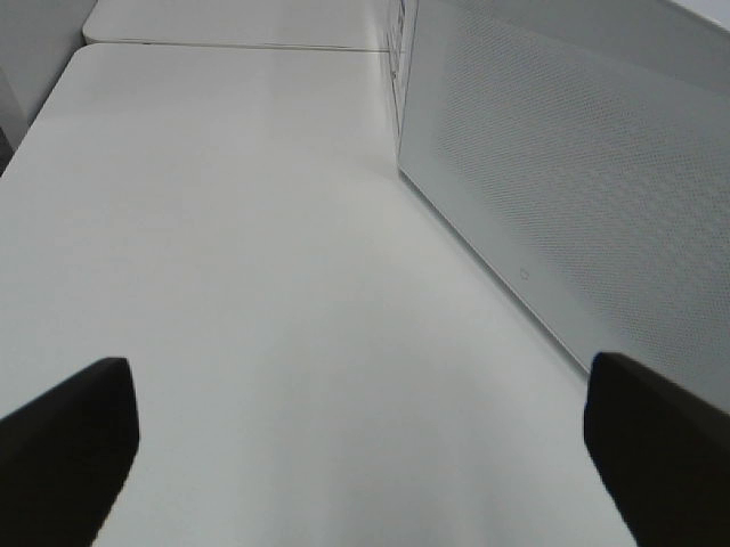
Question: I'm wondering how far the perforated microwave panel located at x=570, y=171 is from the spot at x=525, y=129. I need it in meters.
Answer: Roughly 0.044 meters.

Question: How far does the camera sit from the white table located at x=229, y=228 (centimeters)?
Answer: Roughly 48.1 centimeters.

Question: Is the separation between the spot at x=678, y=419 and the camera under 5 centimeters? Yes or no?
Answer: No.

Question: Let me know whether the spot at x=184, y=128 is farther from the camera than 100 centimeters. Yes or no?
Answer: No.

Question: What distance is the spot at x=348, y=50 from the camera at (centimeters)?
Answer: Roughly 69.1 centimeters.

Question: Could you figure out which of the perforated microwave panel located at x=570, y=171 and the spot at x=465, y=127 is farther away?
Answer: The spot at x=465, y=127.

